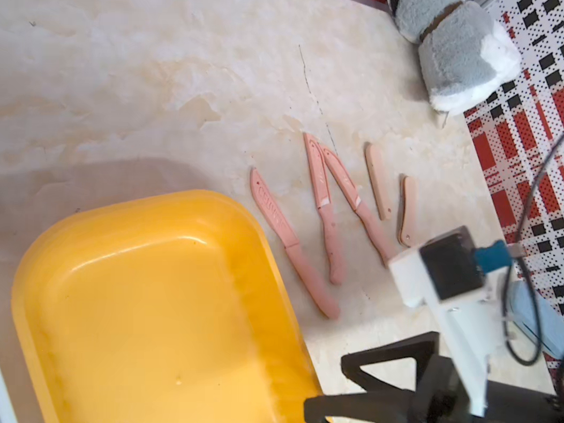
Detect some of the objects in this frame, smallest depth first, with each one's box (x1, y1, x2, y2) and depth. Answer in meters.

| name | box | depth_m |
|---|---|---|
| pink knife | [250, 168, 340, 319] | 0.384 |
| pink knife | [303, 133, 345, 285] | 0.426 |
| pink knife | [322, 147, 396, 263] | 0.459 |
| small beige wooden piece | [365, 143, 393, 221] | 0.484 |

